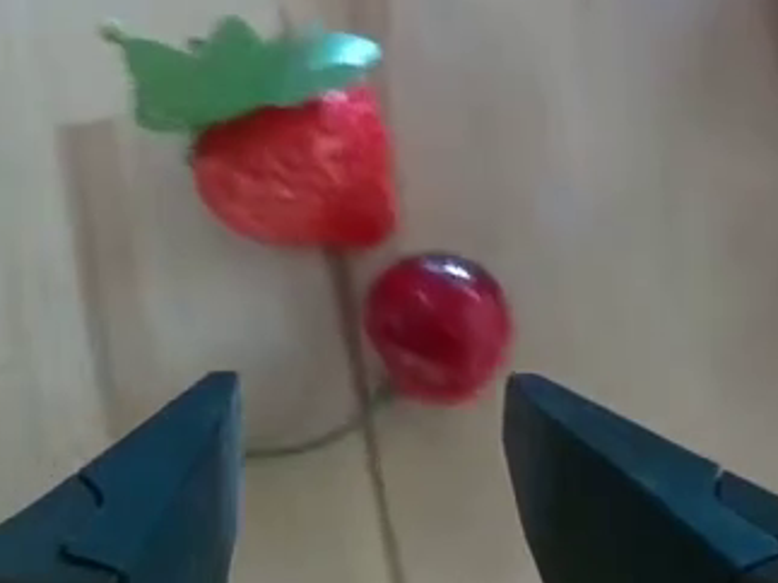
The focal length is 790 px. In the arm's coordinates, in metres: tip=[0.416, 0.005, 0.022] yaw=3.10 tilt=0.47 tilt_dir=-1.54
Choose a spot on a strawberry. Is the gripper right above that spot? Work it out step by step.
Strawberry: at (266, 97)
Going straight down, the gripper lands at: (387, 396)
Error right in the image ≈ -0.019 m
Error up in the image ≈ 0.044 m
Image right, in the arm's axes = (cos(yaw), sin(yaw)) = (cos(3.10), sin(3.10)) = (-0.999, 0.042)
Image up, in the arm's axes = (-sin(yaw), cos(yaw)) = (-0.042, -0.999)
Move = error right · image right + error up · image up = -0.019 · (-0.999, 0.042) + 0.044 · (-0.042, -0.999) = (0.017, -0.045) m
New position = tip + move = (0.416, 0.005) + (0.017, -0.045) = (0.433, -0.040) m
Length of the move = √(0.017² + (-0.045)²) = 0.048 m
Lined up (within 0.02 m)? 0.048 ≥ 0.02, so no
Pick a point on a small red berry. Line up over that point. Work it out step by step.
Small red berry: at (437, 311)
Going straight down, the gripper lands at: (387, 396)
Error right in the image ≈ 0.007 m
Error up in the image ≈ 0.014 m
Image right, in the arm's axes = (cos(yaw), sin(yaw)) = (cos(3.10), sin(3.10)) = (-0.999, 0.042)
Image up, in the arm's axes = (-sin(yaw), cos(yaw)) = (-0.042, -0.999)
Move = error right · image right + error up · image up = 0.007 · (-0.999, 0.042) + 0.014 · (-0.042, -0.999) = (-0.008, -0.014) m
New position = tip + move = (0.416, 0.005) + (-0.008, -0.014) = (0.408, -0.009) m
Length of the move = √((-0.008)² + (-0.014)²) = 0.016 m
Lined up before the move (within 0.02 m)? 0.016 < 0.02, so yes
